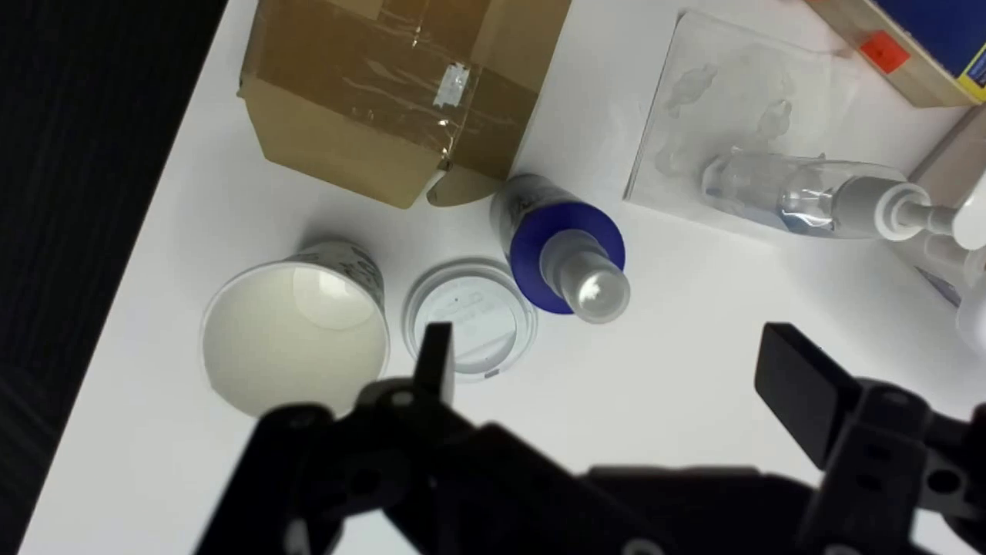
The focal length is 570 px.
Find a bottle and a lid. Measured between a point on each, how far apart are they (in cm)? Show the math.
Bottle: at (559, 236), depth ≈ 23.8 cm
Lid: at (467, 295), depth ≈ 37.6 cm
Difference in the image plane ≈ 5.5 cm
Depth difference = 37.6 - 23.8 = 13.8 cm
Total distance = √(difference in the image plane² + depth difference²) = √(5.5² + 13.8²) = 14.9 cm
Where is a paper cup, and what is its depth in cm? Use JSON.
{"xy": [296, 336], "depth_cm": 33.9}
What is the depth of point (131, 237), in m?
1.117
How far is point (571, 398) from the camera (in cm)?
41.8
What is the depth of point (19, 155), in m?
1.065
